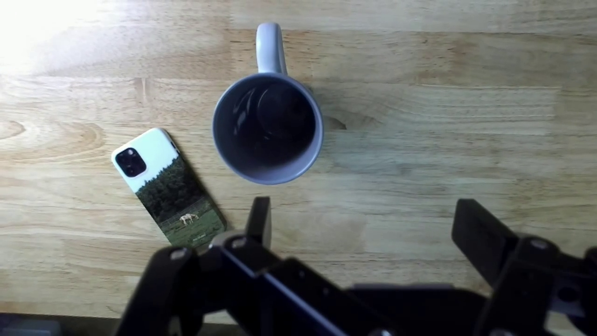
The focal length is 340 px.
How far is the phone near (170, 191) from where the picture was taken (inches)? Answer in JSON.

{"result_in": 15.9}

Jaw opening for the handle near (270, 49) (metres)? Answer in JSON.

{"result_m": 0.021}

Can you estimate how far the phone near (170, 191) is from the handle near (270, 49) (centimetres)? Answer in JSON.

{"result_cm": 22.6}

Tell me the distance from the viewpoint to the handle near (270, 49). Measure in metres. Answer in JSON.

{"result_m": 0.258}

